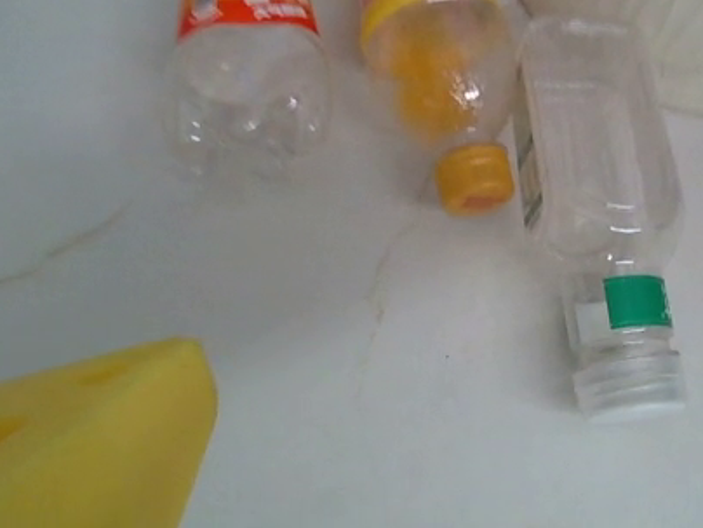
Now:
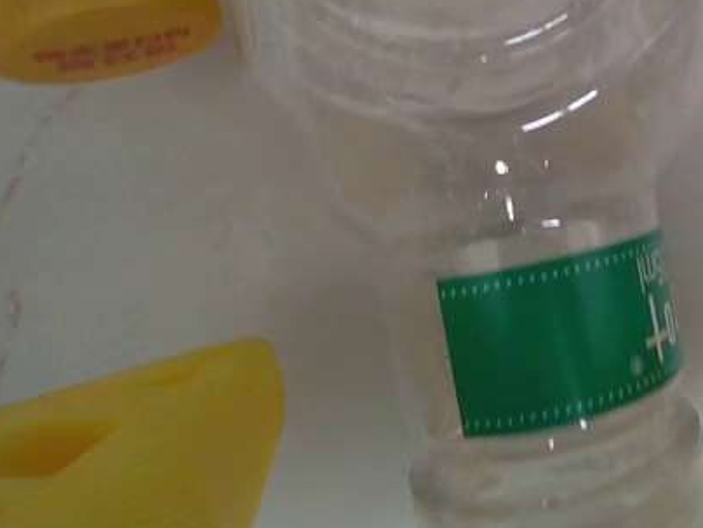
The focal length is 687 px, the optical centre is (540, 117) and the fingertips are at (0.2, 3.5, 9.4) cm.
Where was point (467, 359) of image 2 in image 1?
[614, 302]
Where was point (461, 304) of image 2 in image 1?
[612, 285]
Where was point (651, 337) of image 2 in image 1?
[665, 309]
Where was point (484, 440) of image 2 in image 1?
[618, 329]
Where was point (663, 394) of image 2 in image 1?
[670, 329]
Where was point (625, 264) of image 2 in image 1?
[657, 284]
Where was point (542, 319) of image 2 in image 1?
[636, 292]
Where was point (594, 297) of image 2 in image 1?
[649, 289]
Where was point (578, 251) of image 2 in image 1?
[645, 274]
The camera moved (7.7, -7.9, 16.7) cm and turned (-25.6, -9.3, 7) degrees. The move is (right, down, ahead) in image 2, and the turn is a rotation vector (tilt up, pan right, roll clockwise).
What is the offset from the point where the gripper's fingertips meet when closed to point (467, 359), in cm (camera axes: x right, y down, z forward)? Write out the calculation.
Same point in image 1: (614, 302)
Lens distortion: small
With the camera's turn undone = (614, 302) rotated by (25.6, 9.3, -7) degrees = (733, -27)
Disparity in y = -27 - 359 = -386 px
Pixels from centre = -27 - 117 = -144 px
Depth = (focal length · move down - pixels from centre · move ahead) / disparity = (687 · (-7.9) - (-144) · 16.7) / (-386) = (-5427.3 - (-2404.8)) / (-386) = -3022.5 / (-386) = 7.8 cm
Right of the camera = (x - centre x) · depth / focal length = (467 - 540) · 7.8 / 687 = -0.8 cm
Down from the camera = (y - centre y) · depth / focal length = (359 - 117) · 7.8 / 687 = 2.7 cm
From the fingertips = (right, down, depth) - fingertips = (-0.8, 2.7, 7.8) - (0.2, 3.5, 9.4) = (-1.0, -0.8, -1.6) cm
Between the fingers? maybe
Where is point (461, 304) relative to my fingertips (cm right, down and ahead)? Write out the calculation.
Same point in image 1: (612, 285)
Lens distortion: small
With the camera's turn undone = (612, 285) rotated by (25.6, 9.3, -7) degrees = (730, -44)
Disparity in y = -44 - 304 = -348 px
Pixels from centre = -44 - 117 = -161 px
Depth = (focal length · move down - pixels from centre · move ahead) / disparity = (687 · (-7.9) - (-161) · 16.7) / (-348) = (-5427.3 - (-2688.7)) / (-348) = -2738.6 / (-348) = 7.9 cm
Right of the camera = (x - centre x) · depth / focal length = (461 - 540) · 7.9 / 687 = -0.9 cm
Down from the camera = (y - centre y) · depth / focal length = (304 - 117) · 7.9 / 687 = 2.2 cm
From the fingertips = (right, down, depth) - fingertips = (-0.9, 2.2, 7.9) - (0.2, 3.5, 9.4) = (-1.1, -1.3, -1.5) cm
Between the fingers? no
